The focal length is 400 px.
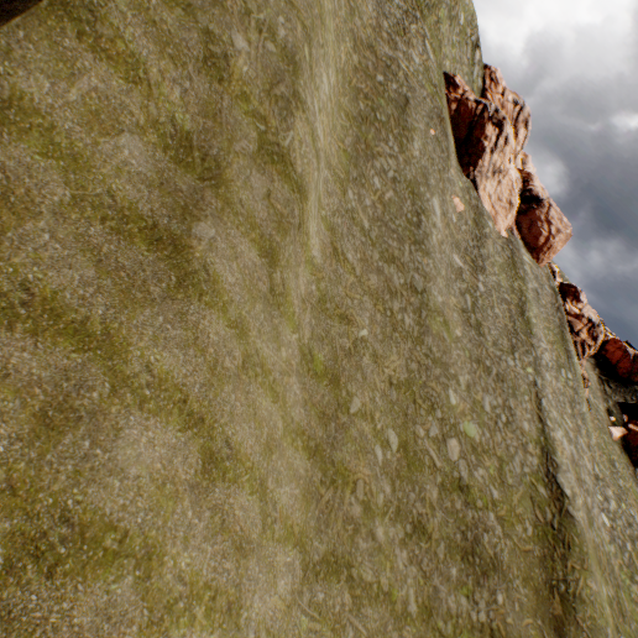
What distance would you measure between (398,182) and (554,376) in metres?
25.4

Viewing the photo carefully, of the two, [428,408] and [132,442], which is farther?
[428,408]

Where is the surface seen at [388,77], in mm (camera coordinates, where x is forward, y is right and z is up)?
(30897, 5644, 19392)

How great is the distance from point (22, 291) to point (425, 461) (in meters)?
20.3

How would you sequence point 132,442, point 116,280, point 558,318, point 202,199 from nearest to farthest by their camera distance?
point 132,442
point 116,280
point 202,199
point 558,318

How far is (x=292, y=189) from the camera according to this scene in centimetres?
1573

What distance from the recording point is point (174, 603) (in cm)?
905

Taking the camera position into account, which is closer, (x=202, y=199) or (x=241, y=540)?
(x=241, y=540)

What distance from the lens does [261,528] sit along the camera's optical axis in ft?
40.4

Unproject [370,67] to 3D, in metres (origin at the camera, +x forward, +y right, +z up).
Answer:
(29.36, 3.95, 19.18)

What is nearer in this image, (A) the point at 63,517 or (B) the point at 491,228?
(A) the point at 63,517

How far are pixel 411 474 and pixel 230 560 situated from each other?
12.6m

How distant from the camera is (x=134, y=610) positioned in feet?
27.2

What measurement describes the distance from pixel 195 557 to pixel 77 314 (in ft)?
21.0

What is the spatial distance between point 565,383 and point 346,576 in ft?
112

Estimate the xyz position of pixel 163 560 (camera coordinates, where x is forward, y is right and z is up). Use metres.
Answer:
(9.05, -3.43, -5.35)

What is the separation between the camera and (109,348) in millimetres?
9106

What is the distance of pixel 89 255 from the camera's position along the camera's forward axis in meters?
9.39

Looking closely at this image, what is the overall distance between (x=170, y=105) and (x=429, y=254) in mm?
20561

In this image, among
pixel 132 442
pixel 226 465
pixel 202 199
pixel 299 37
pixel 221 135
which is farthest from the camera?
pixel 299 37

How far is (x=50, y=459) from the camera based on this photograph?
783cm

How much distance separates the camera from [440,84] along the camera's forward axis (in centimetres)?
3987

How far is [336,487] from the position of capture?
663 inches
